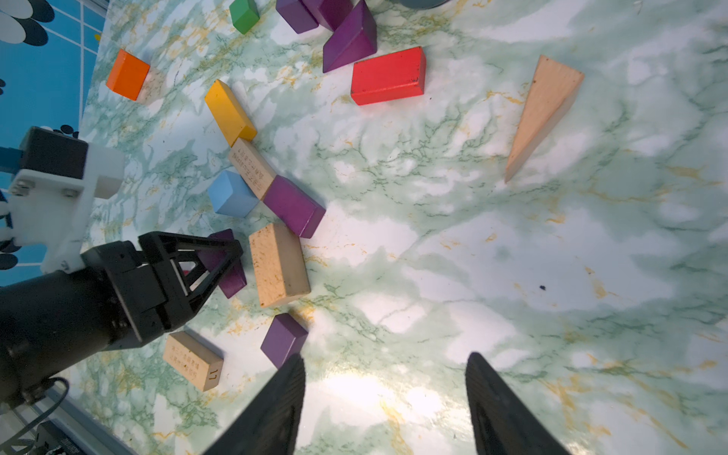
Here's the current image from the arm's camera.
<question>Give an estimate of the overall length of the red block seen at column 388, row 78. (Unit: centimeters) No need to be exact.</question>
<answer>6</answer>
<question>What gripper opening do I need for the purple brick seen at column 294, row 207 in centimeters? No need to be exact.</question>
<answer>3</answer>
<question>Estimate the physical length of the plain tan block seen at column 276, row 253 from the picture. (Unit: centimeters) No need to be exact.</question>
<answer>6</answer>
